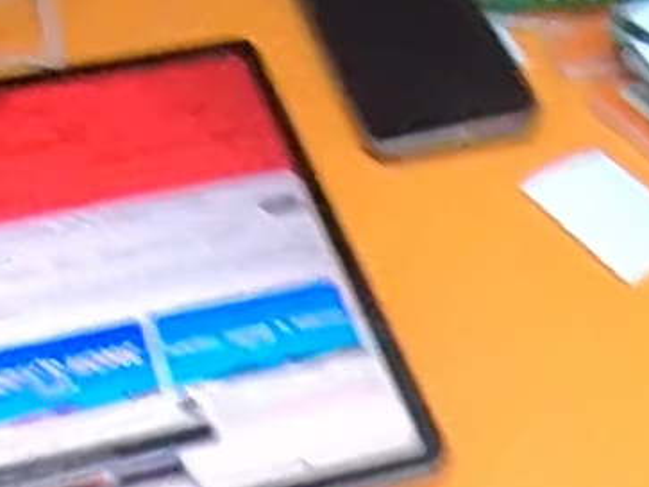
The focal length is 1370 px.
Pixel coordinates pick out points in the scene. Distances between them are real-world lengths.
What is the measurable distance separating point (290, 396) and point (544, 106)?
0.190 meters

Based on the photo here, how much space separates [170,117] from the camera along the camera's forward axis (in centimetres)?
56.4

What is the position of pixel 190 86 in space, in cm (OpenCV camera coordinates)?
(-5.6, -6.5, 58.5)

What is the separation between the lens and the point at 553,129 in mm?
576

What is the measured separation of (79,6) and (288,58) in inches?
3.87

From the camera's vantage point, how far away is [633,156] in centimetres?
56.7

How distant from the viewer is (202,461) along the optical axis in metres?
0.450

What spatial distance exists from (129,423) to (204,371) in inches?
1.33

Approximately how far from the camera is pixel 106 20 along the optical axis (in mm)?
620

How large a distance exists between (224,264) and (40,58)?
153mm

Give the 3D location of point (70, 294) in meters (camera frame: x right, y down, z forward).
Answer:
(-0.092, 0.019, 0.499)

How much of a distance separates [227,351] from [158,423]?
3.9 cm

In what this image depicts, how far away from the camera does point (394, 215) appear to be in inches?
21.49

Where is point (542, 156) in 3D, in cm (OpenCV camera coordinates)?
(9.0, -3.5, 56.9)

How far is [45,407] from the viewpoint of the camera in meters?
0.462

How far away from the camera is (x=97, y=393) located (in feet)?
1.529

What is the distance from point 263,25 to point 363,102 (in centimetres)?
6.8

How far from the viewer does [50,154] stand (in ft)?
1.794
